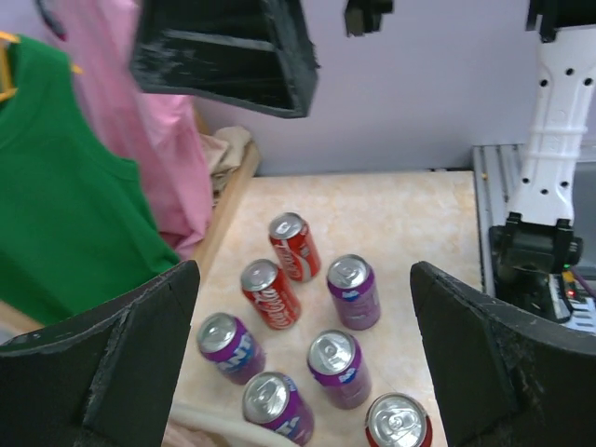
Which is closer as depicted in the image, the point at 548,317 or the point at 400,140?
the point at 548,317

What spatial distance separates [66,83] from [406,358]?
52.5cm

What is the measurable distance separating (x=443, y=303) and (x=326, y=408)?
0.42 m

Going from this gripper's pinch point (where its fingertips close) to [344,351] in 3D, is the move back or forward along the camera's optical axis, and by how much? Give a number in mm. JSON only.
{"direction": "forward", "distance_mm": 256}

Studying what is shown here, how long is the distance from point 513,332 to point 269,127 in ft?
2.56

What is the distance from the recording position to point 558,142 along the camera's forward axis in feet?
1.23

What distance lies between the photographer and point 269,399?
38.8cm

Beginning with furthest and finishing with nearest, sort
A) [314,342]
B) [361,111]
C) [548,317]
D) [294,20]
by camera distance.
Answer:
[361,111] > [548,317] > [314,342] > [294,20]

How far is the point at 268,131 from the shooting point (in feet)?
2.69

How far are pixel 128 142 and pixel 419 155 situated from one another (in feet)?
1.85

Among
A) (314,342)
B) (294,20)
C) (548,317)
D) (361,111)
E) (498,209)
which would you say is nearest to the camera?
(294,20)

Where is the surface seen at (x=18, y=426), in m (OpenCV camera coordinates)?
(-0.048, 0.034, 0.060)

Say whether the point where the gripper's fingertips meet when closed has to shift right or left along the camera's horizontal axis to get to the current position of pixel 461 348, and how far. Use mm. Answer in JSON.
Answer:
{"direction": "right", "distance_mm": 43}

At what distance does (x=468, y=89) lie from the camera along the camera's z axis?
64.4cm

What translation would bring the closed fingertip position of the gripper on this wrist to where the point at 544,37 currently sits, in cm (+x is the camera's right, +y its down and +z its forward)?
(22.6, -19.4, 18.9)

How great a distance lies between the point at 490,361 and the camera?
0.280 feet

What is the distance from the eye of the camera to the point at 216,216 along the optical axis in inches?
28.33

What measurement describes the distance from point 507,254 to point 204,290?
487 mm

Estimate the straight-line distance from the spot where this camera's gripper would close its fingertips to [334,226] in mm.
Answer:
537

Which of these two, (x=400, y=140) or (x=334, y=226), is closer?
(x=334, y=226)

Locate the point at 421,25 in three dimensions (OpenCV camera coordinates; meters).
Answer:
(0.192, -0.322, 0.585)

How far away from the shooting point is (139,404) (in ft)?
0.32

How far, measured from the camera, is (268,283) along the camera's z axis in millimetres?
491

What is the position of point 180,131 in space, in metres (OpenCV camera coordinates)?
(-0.182, -0.137, 0.539)

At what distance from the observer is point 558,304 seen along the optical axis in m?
0.48

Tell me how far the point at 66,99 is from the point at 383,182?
0.54 meters

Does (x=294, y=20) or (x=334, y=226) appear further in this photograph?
(x=334, y=226)
